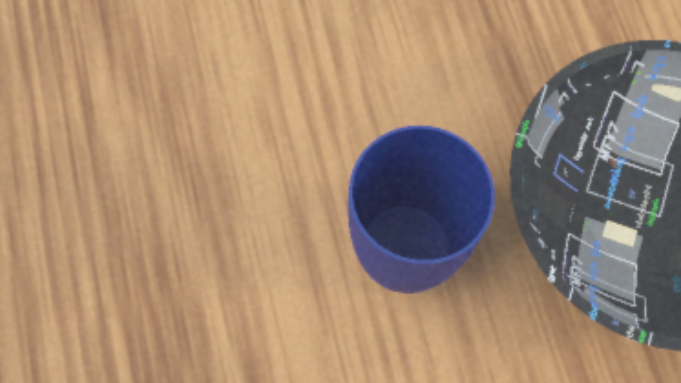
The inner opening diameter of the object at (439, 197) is 4.9 centimeters.
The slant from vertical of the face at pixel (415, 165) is 3 degrees.
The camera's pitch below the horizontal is 71 degrees.
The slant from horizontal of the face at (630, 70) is 53 degrees.
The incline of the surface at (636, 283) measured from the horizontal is 35 degrees.
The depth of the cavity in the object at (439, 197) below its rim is 7.3 centimeters.
